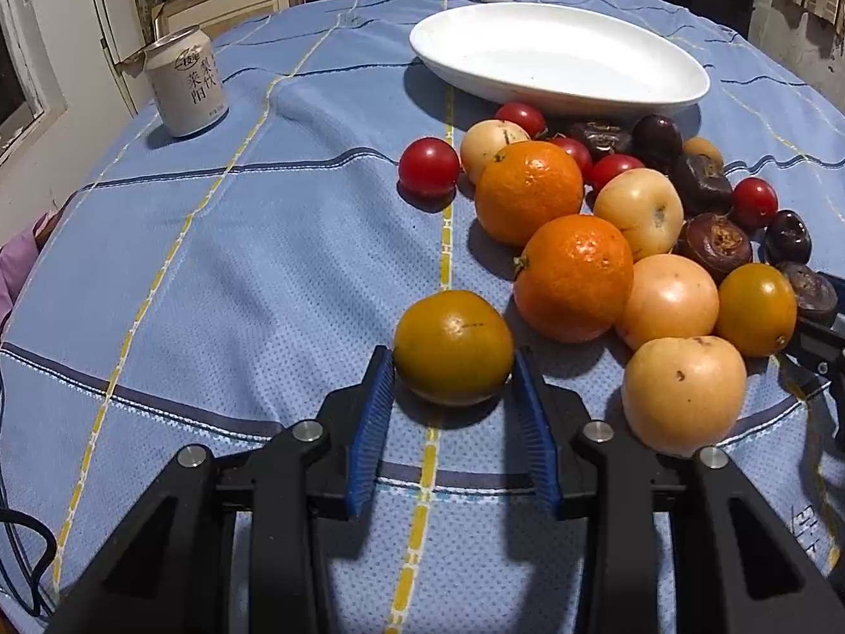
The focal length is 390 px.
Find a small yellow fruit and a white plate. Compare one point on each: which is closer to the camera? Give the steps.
Small yellow fruit: pixel (451, 340), depth ≈ 10.9 cm
White plate: pixel (554, 57), depth ≈ 31.9 cm
Comparison: 10.9 < 31.9
Closer to the camera: small yellow fruit
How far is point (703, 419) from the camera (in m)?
0.09
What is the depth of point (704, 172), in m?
0.18
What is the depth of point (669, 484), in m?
0.06
